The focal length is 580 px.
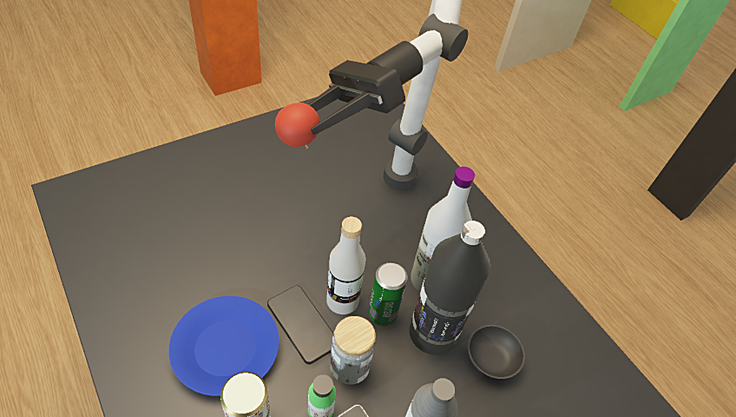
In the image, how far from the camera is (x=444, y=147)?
241.2 cm

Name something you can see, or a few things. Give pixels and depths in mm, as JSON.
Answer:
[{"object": "phone", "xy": [302, 324], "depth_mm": 1015}, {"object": "bottle", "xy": [346, 269], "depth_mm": 933}, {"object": "plate", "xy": [222, 343], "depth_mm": 984}]

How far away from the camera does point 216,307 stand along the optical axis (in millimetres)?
1013

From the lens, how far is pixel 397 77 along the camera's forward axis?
80.5 cm

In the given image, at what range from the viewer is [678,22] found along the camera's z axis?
230.8cm

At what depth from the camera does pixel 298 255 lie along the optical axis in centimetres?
111.4

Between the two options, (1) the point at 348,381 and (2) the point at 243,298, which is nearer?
(1) the point at 348,381

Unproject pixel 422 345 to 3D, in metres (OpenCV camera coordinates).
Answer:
(0.094, 0.238, 1.000)

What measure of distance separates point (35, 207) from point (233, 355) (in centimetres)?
144.2

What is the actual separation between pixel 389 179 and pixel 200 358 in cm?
52.3

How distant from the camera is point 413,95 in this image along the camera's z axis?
1073 millimetres

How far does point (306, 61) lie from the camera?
2.683 m

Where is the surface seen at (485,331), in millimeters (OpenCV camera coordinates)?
(210, 219, 1027)

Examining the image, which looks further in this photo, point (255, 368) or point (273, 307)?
point (273, 307)

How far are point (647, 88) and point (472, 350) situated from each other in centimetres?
209.8

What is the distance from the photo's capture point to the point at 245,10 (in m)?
2.247

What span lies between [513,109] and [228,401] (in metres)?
2.120

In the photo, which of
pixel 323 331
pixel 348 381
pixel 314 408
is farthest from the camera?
pixel 323 331
